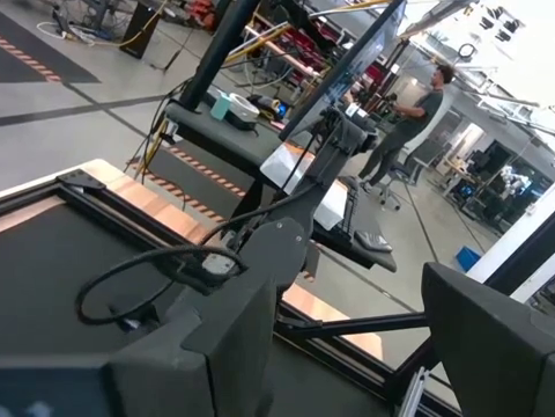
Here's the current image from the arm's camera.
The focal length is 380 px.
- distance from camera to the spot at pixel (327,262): 2.8 m
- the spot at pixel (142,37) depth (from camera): 4.2 m
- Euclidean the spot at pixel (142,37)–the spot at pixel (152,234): 4.1 m
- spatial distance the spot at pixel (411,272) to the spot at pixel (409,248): 0.6 m
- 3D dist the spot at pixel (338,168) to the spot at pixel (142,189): 0.5 m
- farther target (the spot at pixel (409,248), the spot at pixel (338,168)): the spot at pixel (409,248)
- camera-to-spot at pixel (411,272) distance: 3.5 m
